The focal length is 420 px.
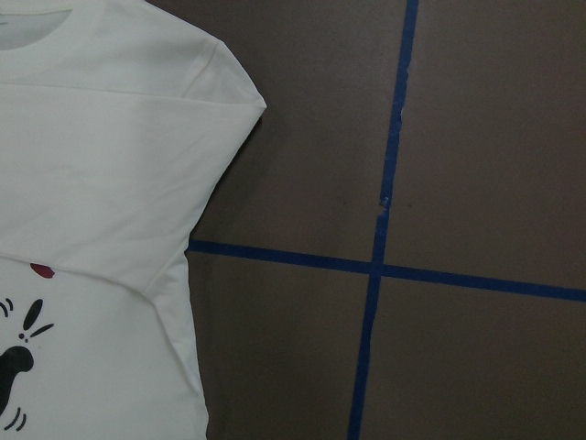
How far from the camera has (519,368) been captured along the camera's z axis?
0.351m

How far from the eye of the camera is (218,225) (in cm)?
35.7

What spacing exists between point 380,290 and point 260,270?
0.333ft

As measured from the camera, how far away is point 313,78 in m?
0.363

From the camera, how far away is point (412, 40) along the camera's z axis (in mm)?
364

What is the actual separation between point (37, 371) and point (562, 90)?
501mm

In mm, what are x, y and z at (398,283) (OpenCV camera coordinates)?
(87, 54, 354)

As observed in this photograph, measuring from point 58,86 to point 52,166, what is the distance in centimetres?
6.9

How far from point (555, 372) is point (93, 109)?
0.448 m

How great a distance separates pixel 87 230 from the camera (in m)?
0.354

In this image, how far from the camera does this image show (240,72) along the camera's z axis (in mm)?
360

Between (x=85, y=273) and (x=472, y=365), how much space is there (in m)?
0.330

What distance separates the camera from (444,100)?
14.24 inches

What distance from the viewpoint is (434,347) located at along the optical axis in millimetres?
352

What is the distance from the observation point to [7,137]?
14.24 inches

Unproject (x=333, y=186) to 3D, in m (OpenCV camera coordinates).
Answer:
(0.033, -0.027, 0.358)

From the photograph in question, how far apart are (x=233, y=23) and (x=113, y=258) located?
22.4 centimetres

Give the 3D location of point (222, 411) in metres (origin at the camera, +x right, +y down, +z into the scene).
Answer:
(-0.059, 0.159, 0.349)
